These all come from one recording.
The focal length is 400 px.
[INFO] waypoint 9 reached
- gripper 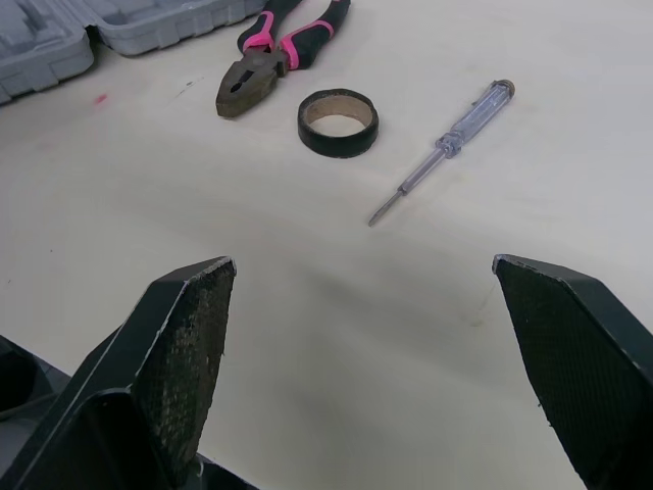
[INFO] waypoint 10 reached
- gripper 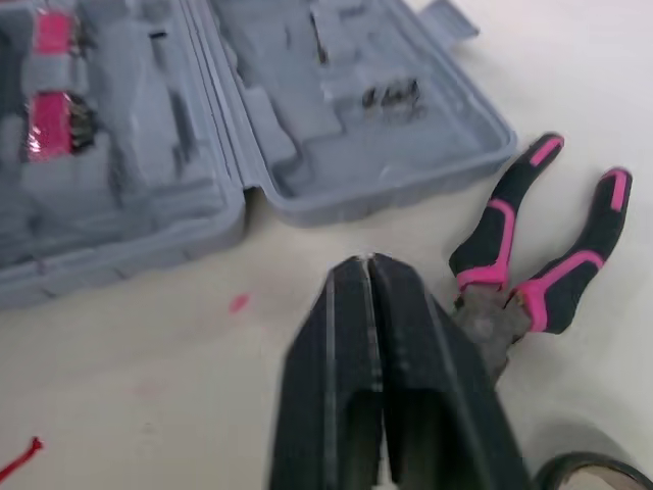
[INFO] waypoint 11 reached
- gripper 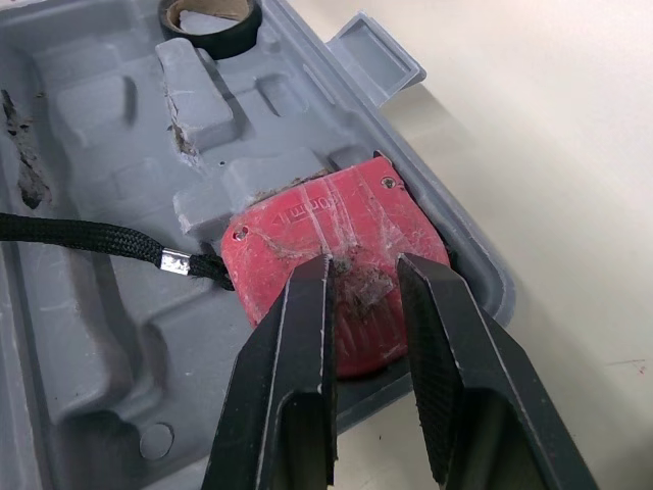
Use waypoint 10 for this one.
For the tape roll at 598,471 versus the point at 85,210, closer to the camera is the tape roll at 598,471.
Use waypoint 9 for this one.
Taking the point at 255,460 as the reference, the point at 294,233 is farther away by 6 cm.
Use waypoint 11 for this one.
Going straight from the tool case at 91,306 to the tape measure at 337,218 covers 7 cm.
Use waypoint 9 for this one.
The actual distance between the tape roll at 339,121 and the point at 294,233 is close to 8 cm.
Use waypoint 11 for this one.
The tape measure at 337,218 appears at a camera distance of 11 cm.
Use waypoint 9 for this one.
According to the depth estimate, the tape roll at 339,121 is 22 cm from the camera.
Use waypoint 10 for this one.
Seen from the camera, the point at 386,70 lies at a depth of 22 cm.
